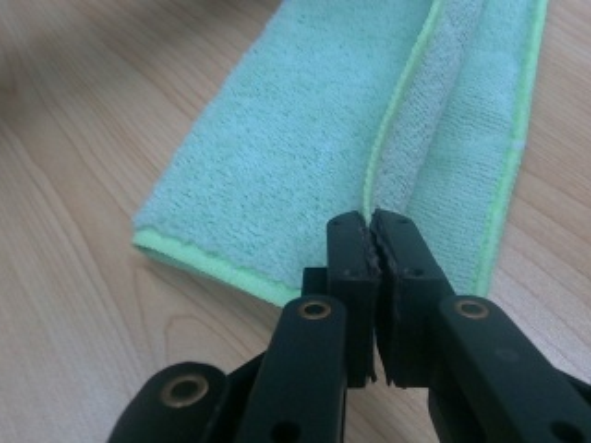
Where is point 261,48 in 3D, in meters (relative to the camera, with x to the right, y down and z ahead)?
(-0.016, -0.083, 0.194)

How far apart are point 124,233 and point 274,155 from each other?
70mm

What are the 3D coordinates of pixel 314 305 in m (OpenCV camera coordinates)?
(0.004, 0.015, 0.073)

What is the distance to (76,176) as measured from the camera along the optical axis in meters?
0.19

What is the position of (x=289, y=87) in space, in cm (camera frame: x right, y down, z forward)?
(-0.2, -6.0, 18.0)

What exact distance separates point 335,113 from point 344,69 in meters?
0.02

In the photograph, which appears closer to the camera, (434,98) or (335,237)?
(335,237)

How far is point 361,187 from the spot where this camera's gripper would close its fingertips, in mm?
44

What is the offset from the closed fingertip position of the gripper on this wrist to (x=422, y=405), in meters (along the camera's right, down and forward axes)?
(0.020, 0.050, 0.009)

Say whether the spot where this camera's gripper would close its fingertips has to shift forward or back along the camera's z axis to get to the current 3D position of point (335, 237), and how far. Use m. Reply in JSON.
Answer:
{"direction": "back", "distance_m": 0.018}

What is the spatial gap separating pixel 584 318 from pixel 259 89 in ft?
0.51

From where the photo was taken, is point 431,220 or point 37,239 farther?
point 37,239

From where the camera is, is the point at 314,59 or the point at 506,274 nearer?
the point at 506,274

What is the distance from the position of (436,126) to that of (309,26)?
0.08 metres

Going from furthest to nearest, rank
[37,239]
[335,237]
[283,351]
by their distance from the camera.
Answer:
[37,239]
[335,237]
[283,351]

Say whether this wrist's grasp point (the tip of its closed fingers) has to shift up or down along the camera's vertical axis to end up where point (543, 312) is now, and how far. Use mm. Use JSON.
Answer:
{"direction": "down", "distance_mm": 23}

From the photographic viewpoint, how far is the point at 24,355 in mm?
157

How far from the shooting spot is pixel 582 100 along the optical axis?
15.4 cm

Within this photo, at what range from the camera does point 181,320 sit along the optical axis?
149mm

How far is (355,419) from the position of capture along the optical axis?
4.80 inches

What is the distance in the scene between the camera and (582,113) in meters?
0.15

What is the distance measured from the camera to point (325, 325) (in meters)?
0.07

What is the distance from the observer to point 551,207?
137 mm

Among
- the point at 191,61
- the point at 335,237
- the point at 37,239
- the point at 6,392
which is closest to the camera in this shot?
the point at 335,237

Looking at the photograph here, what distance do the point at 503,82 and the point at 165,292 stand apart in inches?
6.33

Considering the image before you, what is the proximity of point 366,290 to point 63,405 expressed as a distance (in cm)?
12.6

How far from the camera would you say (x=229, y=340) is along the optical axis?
0.466 feet
